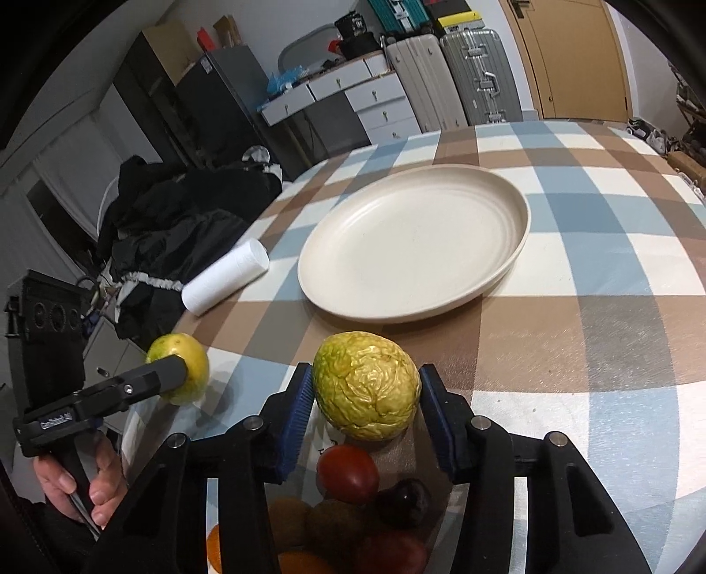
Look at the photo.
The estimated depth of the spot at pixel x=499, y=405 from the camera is twelve centimetres.
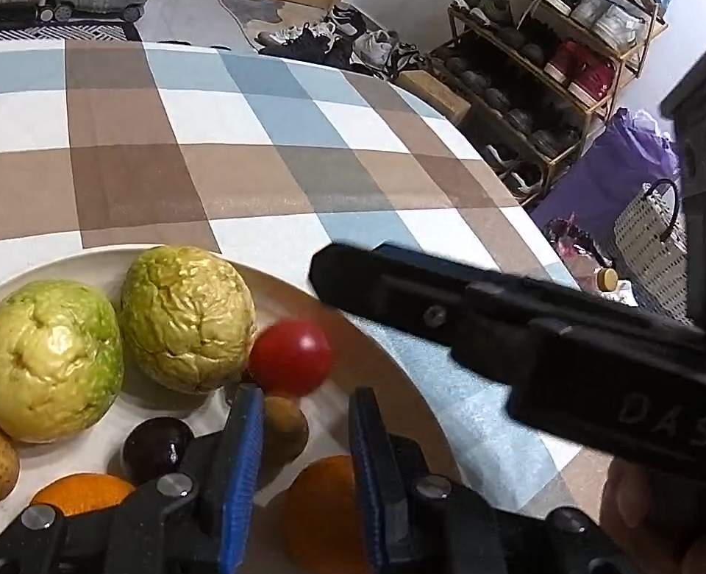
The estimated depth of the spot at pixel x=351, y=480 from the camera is thirteen centimetres.
